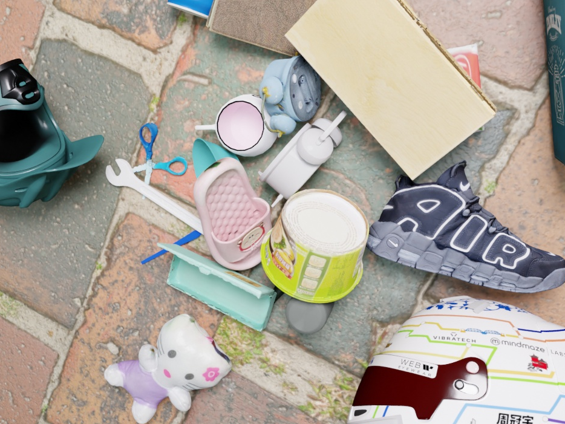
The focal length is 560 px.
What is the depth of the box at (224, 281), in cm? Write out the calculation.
Edges: (158, 244), (275, 300)
Actual size parallel to the image plane ≈ 20.1 cm
Size in the image = √((275 − 158)² + (300 − 244)²) = 130 px
Depth = focal length × actual size ÷ size in the image = 560 × 20.1 ÷ 130 = 86.6 cm
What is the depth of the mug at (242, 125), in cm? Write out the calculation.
Edges: (194, 127), (278, 136)
Actual size parallel to the image plane ≈ 12.4 cm
Size in the image = √((278 − 194)² + (136 − 127)²) = 84 px
Depth = focal length × actual size ÷ size in the image = 560 × 12.4 ÷ 84 = 82.7 cm
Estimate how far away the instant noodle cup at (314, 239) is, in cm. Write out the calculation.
Edges: (314, 189), (314, 303)
Actual size parallel to the image plane ≈ 15.7 cm
Size in the image = 303 − 189 = 114 px
Depth = focal length × actual size ÷ size in the image = 560 × 15.7 ÷ 114 = 77.1 cm
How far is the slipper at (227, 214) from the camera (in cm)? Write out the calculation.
Edges: (211, 164), (256, 265)
Actual size parallel to the image plane ≈ 15.6 cm
Size in the image = √((256 − 211)² + (265 − 164)²) = 111 px
Depth = focal length × actual size ÷ size in the image = 560 × 15.6 ÷ 111 = 78.7 cm
